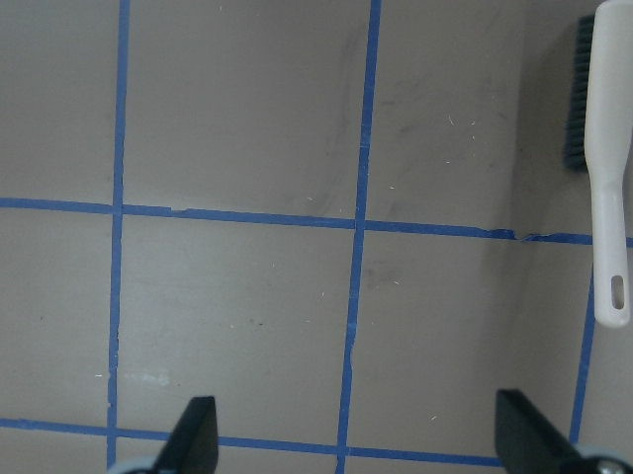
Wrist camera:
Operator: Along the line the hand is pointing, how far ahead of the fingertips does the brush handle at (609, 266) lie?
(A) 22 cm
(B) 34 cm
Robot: (A) 22 cm
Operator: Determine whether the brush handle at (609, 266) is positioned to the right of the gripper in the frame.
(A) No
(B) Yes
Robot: (B) Yes
